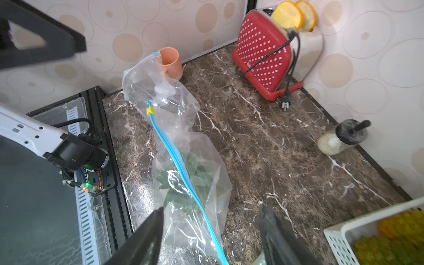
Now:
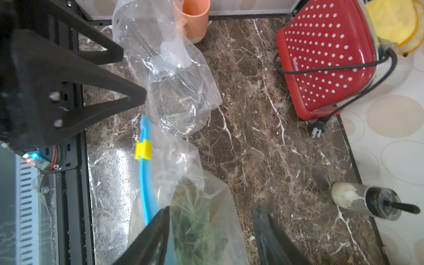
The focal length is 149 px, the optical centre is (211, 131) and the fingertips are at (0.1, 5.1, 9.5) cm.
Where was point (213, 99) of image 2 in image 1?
[190, 101]
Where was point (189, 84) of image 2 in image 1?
[175, 102]
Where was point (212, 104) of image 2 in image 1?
[190, 104]
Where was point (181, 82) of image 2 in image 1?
[171, 103]
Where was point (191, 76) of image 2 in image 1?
[175, 95]
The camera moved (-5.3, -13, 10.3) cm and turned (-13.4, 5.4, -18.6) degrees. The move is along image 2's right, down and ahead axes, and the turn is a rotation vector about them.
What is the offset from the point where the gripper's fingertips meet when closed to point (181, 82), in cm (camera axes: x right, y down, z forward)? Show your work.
In image 1: (171, 103)
Lens distortion: small
Corrected for the turn = (171, 103) rotated by (13.4, -5.4, 18.6) degrees = (170, 48)
Parallax in y = 48 − 82 = -34 px
Pixels from centre = 48 − 131 = -83 px
Depth = (focal length × move down − pixels from centre × move ahead) / parallax = (149 × (-13) − (-83) × 10.3) / (-34) = (-1937 − (-854.9)) / (-34) = -1082.1 / (-34) = 31.8 cm
Right of the camera ≈ -6.4 cm
Down from the camera ≈ -9.8 cm
Offset = (right, down, depth) − fingertips = (-6.4, -9.8, 31.8) − (0.1, 5.1, 9.5) = (-6.5, -14.9, 22.3) cm
Between the fingers? no
